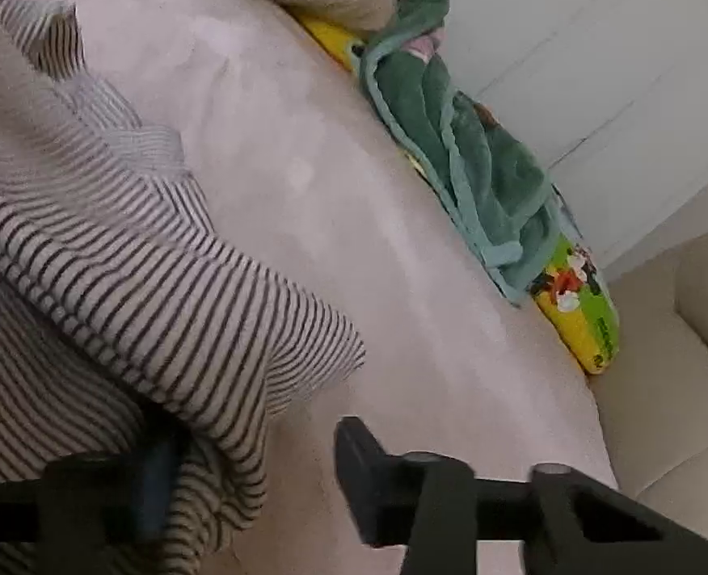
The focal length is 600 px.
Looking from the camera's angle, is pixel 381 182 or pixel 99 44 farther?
pixel 381 182

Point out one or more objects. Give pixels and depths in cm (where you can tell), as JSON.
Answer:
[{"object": "pale pink bed", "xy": [328, 130]}, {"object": "green towel", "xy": [474, 154], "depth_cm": 105.1}, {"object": "yellow toy", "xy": [579, 308], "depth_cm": 115.6}]

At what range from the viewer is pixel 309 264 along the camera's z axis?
15.36 inches

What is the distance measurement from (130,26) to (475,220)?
67.9 centimetres

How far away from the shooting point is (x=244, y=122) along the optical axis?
45.9 cm

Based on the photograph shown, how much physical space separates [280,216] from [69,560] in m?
0.348

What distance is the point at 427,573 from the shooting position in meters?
0.066

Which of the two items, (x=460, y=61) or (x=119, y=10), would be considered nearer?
(x=119, y=10)

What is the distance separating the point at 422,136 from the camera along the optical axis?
3.340ft

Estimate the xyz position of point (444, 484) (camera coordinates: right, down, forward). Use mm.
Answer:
(15, 31, 92)

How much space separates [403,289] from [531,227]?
686 mm

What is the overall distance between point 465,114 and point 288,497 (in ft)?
3.214

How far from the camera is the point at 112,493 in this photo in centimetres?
8.1

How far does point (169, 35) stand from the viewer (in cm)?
45.4

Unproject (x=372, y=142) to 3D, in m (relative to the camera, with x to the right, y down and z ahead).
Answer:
(0.029, -0.200, 0.822)

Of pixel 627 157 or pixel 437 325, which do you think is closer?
pixel 437 325

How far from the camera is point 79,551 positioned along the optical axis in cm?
6.4

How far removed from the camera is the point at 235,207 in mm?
353
